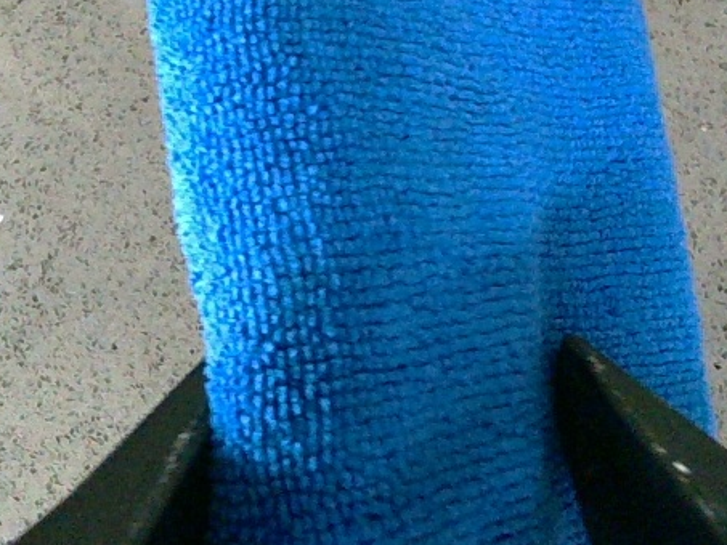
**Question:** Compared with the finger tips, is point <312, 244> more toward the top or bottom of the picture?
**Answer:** Top.

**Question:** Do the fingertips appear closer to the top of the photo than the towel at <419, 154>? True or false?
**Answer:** False.

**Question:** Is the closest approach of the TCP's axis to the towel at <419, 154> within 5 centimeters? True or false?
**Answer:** True.

